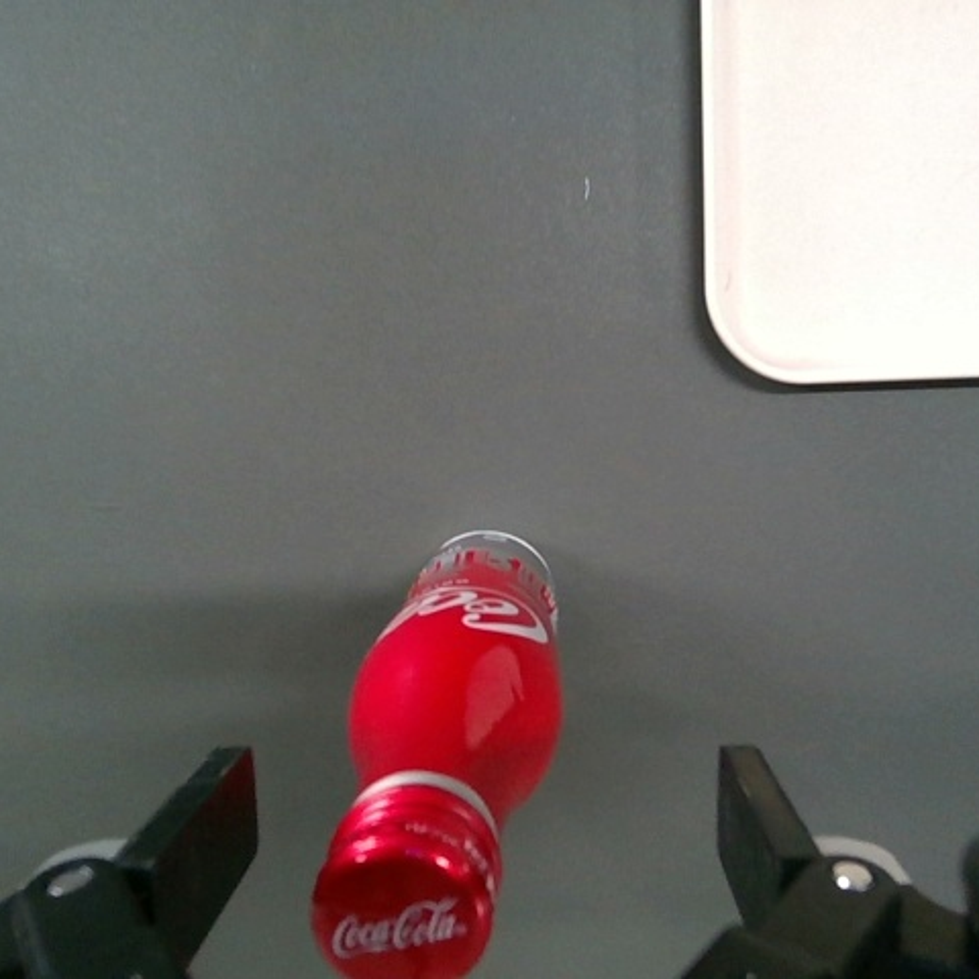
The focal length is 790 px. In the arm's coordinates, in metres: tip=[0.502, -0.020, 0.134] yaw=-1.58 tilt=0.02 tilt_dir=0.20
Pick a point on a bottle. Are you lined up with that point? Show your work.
Bottle: at (457, 704)
Spot straight below the gripper: (478, 760)
Error right in the picture ≈ -0.004 m
Error up in the picture ≈ 0.010 m
Picture right, in the arm's axes = (cos(yaw), sin(yaw)) = (cos(-1.58), sin(-1.58)) = (-0.009, -1.000)
Picture up, in the arm's axes = (-sin(yaw), cos(yaw)) = (1.000, -0.009)
Move = error right · picture right + error up · picture up = -0.004 · (-0.009, -1.000) + 0.010 · (1.000, -0.009) = (0.010, 0.004) m
Goal = tip + move = (0.502, -0.020) + (0.010, 0.004) = (0.512, -0.016) m
Distance to move = √(0.010² + 0.004²) = 0.011 m
Lined up (within 0.02 m)? 0.011 < 0.02, so yes
